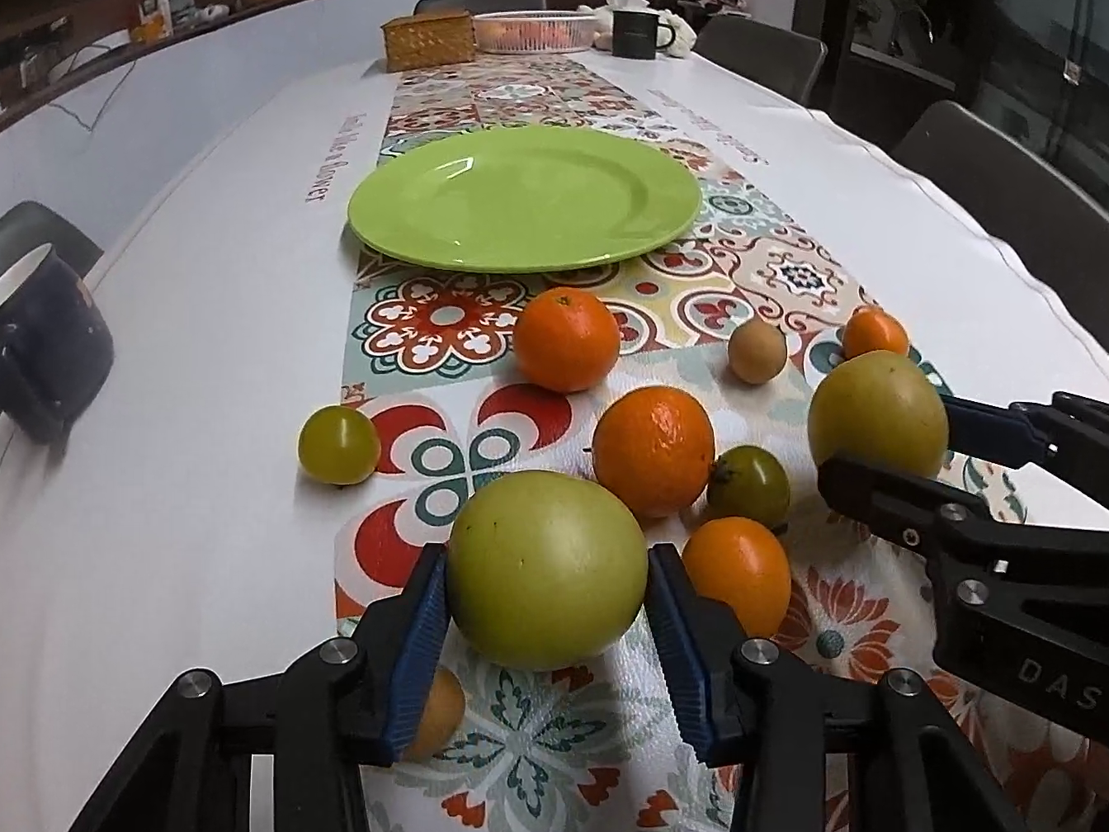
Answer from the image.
Does the brown round fruit located at (757, 353) fail to be farther from the camera than the large green apple located at (546, 568)?
Answer:
no
If the small brown fruit located at (439, 712) were nudged slightly to the left from the camera's view, would the small brown fruit located at (439, 712) and the brown round fruit located at (757, 353) end up closer together or further apart?
Answer:
further apart
From the viewpoint of someone looking back toward the camera, is the large green apple located at (546, 568) left of the brown round fruit located at (757, 353)?
Answer:
no
